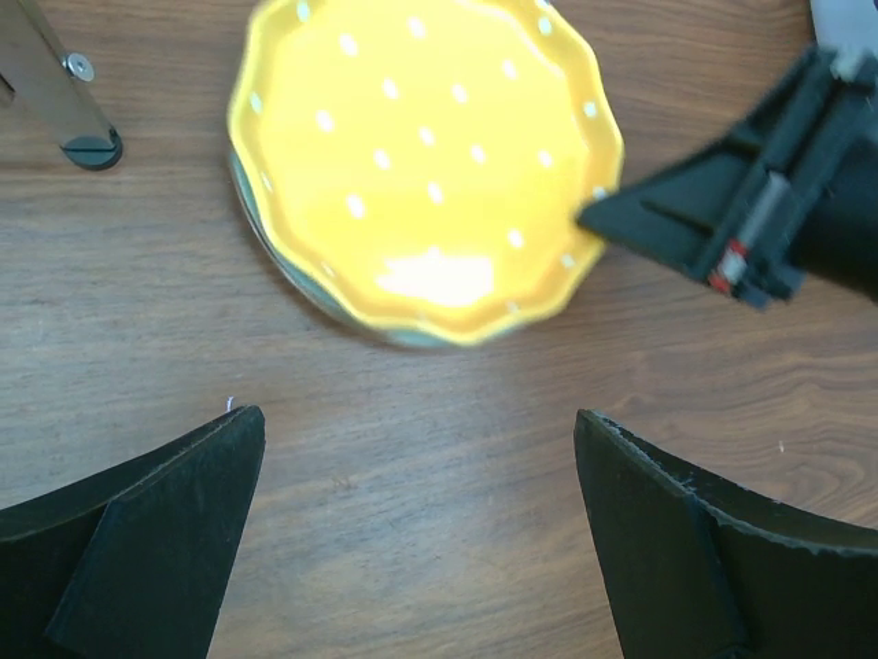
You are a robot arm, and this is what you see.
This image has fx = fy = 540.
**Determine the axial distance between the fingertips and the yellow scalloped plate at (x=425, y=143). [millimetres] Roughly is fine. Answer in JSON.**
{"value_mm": 169}

